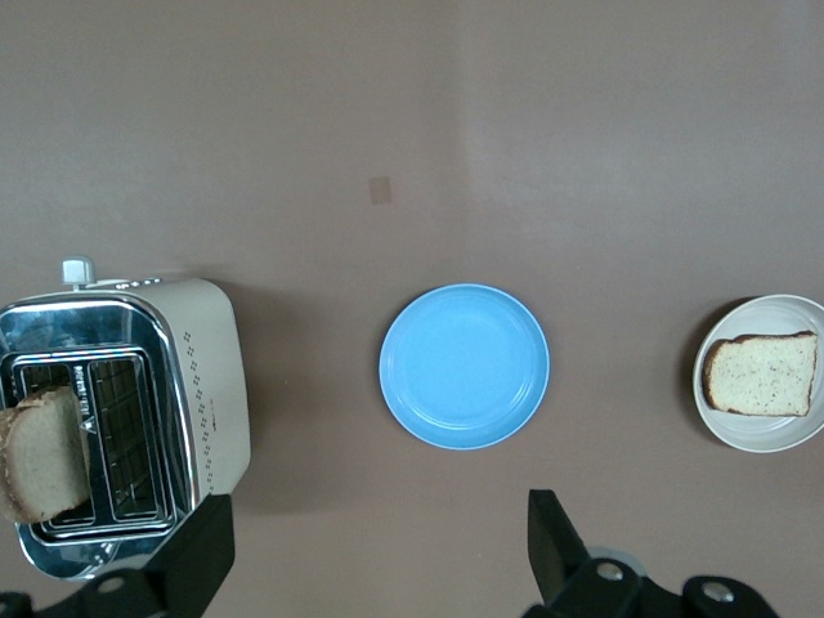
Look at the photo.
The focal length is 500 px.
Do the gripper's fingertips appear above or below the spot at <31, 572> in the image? Above.
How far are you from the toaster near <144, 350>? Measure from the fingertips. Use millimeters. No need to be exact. 316 mm.
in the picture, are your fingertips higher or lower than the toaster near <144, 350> Lower.
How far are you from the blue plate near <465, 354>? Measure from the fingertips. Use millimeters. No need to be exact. 433 mm.
